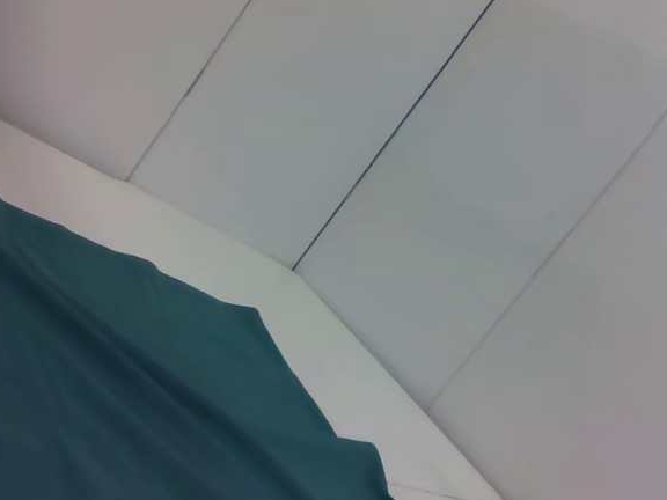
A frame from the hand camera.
Which is farther out, the spot at <409, 70> or the spot at <550, 307>? Tell me briefly. I'd go with the spot at <409, 70>.
Which is farther out, the spot at <295, 211> or the spot at <609, 17>? Tell me briefly. I'd go with the spot at <295, 211>.
How far does the spot at <627, 101> lie from the point of view of this shot? Round it. Tell me briefly. Approximately 0.98m.
How far off is the spot at <635, 6> from whoever took this picture? Round it. Tell me briefly. Looks like 1.01m.
What's the as-the-crow-flies distance from the spot at <409, 70> to the spot at <295, 211>? Round it. Tell me briefly. It's about 0.30m.
Taking depth into account, what's the distance between the spot at <171, 211> and the spot at <635, 6>? Round it. Tell me briefly. 0.72m or so.
Based on this photo, what's the distance between the spot at <627, 101> and the spot at <609, 17>? Round it. Tell me briefly. Roughly 0.14m in a straight line.
